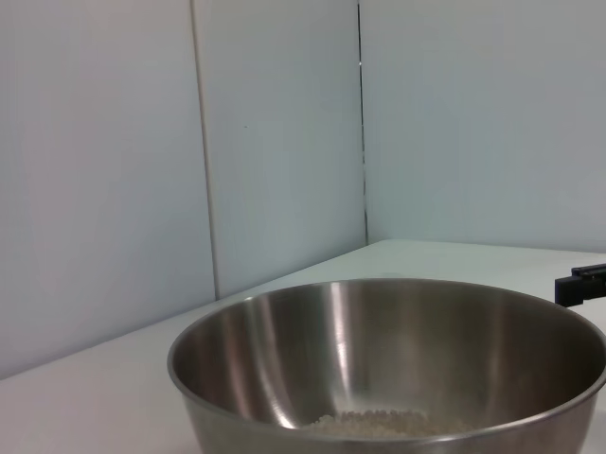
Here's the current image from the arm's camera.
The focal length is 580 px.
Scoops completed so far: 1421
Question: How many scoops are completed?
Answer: 1421 scoops

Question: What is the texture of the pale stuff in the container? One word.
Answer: Grainy

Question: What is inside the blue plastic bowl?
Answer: The bowl is silver metal, not blue plastic, and it holds a pale, grainy material.

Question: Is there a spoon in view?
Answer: No, there is no spoon in view.

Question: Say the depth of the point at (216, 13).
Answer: Around 67.0 centimeters

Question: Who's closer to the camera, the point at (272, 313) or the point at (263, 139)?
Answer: The point at (272, 313)

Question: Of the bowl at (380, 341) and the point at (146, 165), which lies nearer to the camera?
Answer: The bowl at (380, 341)

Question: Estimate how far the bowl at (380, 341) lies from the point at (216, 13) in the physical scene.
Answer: Around 44.9 centimeters

